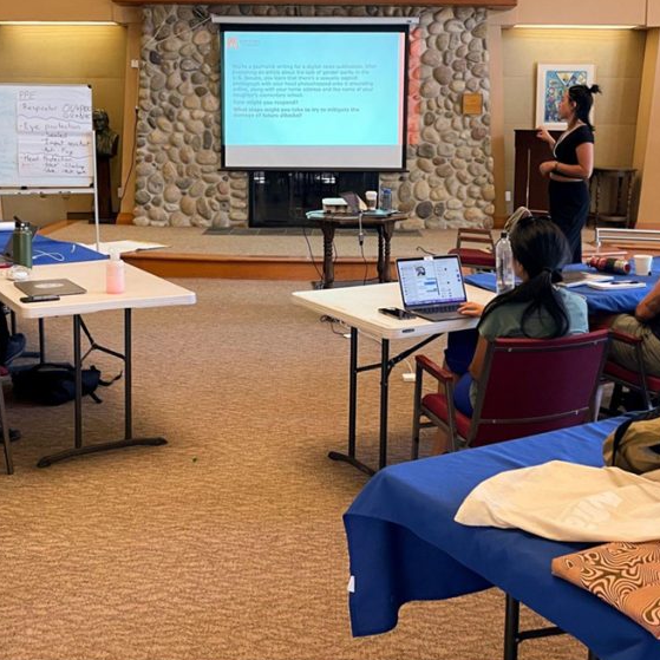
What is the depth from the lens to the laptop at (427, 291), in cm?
330.9
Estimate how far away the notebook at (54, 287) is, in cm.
358.2
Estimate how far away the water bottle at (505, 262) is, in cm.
360.4
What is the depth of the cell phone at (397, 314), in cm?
321.5
